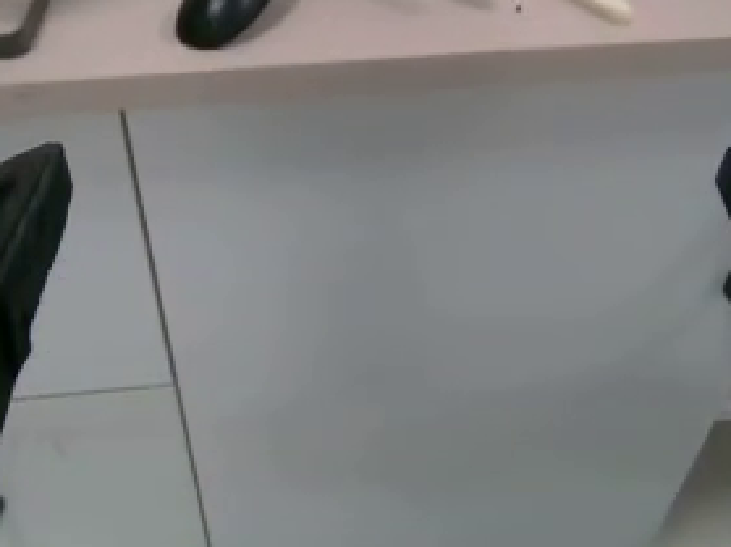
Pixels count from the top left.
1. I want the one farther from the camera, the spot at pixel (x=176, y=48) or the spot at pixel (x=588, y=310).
spot at pixel (x=588, y=310)
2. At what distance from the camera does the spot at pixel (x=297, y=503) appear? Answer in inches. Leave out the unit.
26.3
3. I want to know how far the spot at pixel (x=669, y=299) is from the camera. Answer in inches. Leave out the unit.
21.8
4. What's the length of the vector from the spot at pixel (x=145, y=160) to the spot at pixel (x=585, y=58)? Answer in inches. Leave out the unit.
8.4
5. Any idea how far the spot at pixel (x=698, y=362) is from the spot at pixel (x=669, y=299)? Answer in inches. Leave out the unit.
3.2
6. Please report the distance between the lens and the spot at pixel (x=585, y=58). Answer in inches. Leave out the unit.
15.5
